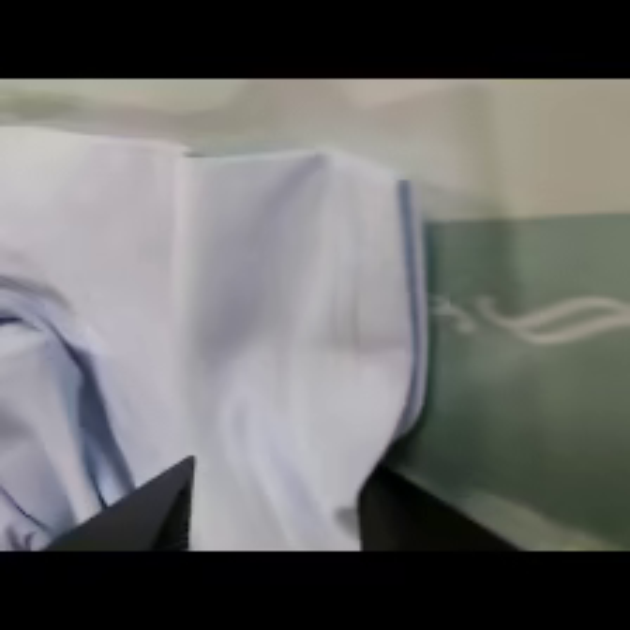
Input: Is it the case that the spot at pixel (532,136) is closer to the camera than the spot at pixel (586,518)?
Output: Yep
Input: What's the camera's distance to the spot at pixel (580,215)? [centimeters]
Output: 9 cm
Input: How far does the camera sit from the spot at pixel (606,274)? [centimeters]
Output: 9 cm
